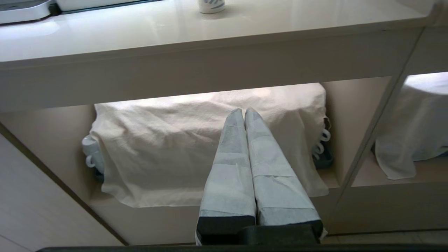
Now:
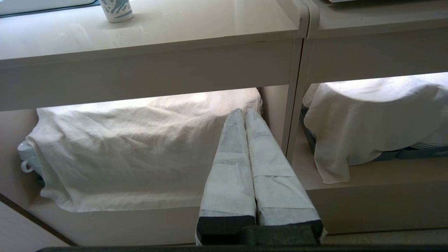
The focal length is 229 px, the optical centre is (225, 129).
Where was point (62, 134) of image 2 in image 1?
[124, 129]
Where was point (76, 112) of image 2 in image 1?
[138, 107]
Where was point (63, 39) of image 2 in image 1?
[167, 29]
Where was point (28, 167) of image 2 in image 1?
[91, 162]
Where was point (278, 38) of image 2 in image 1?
[402, 26]
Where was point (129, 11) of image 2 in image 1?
[223, 2]
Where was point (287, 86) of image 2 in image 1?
[388, 77]
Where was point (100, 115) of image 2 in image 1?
[161, 110]
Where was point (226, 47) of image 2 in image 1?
[345, 36]
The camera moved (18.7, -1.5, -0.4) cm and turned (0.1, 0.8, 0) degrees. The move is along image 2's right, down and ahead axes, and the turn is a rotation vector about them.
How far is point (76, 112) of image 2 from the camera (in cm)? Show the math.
In image 1: (138, 107)
Lens distortion: small
Corrected for the turn = (138, 107) rotated by (-0.1, -0.8, 0) degrees = (134, 107)
Disparity in x = 134 - 76 = 58 px
Pixels from centre = 134 - 225 = -91 px
Depth = (focal length · move right - pixels from centre · move ahead) / disparity = (229 · 18.7 - (-91) · (-0.4)) / 58 = (4282.3 - 36.4) / 58 = 4245.9 / 58 = 73.2 cm
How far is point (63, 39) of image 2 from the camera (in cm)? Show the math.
In image 1: (167, 29)
Lens distortion: small
Corrected for the turn = (167, 29) rotated by (-0.1, -0.8, 0) degrees = (164, 29)
Disparity in x = 164 - 63 = 101 px
Pixels from centre = 164 - 225 = -61 px
Depth = (focal length · move right - pixels from centre · move ahead) / disparity = (229 · 18.7 - (-61) · (-0.4)) / 101 = (4282.3 - 24.4) / 101 = 4257.9 / 101 = 42.2 cm
